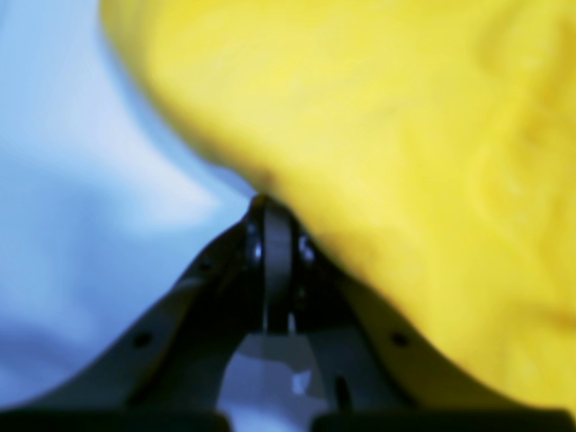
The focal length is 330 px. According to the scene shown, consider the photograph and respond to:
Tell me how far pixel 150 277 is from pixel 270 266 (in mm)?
67

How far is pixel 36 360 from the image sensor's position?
149 millimetres

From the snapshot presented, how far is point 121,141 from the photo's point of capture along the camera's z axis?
0.128 meters

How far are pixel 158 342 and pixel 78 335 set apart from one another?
111 millimetres

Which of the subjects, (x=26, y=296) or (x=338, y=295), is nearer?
(x=338, y=295)

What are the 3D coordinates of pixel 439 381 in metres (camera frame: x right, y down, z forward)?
(0.026, 0.028, 0.056)

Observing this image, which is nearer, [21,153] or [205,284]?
[205,284]

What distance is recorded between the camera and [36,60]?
0.130 meters

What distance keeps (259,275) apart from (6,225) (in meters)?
0.134

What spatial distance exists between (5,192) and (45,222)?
26 millimetres

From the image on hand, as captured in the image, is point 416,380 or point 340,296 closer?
point 416,380

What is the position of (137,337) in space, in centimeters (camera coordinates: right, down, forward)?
(-2.9, 2.4, 6.2)

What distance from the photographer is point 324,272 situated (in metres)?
0.084

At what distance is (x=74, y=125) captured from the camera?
131mm

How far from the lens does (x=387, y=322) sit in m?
0.069

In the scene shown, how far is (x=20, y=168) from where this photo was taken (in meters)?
0.139

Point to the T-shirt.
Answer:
[423, 150]

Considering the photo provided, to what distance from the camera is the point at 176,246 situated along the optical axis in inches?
5.13
